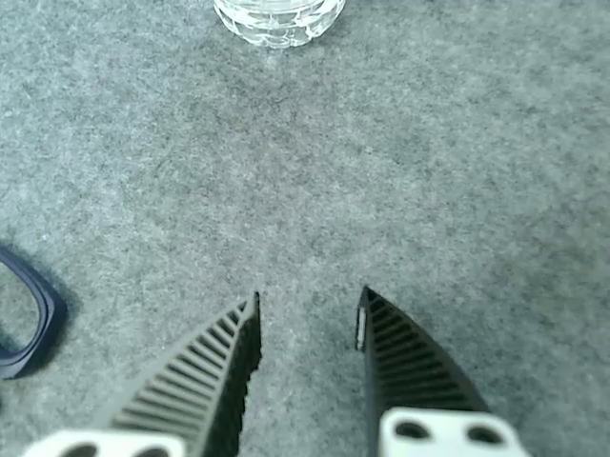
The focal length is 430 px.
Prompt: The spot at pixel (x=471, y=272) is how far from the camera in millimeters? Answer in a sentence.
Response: The spot at pixel (x=471, y=272) appears at a camera distance of 156 mm.

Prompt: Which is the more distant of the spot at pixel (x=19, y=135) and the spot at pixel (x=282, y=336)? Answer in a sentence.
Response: Depth comparison of the spot at pixel (x=19, y=135) and the spot at pixel (x=282, y=336): the farther is the spot at pixel (x=19, y=135).

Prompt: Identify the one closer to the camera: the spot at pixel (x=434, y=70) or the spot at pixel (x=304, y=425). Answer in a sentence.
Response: The nearer to the camera, of the spot at pixel (x=434, y=70) and the spot at pixel (x=304, y=425), is the spot at pixel (x=304, y=425).

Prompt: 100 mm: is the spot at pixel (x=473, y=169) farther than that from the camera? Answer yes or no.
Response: yes

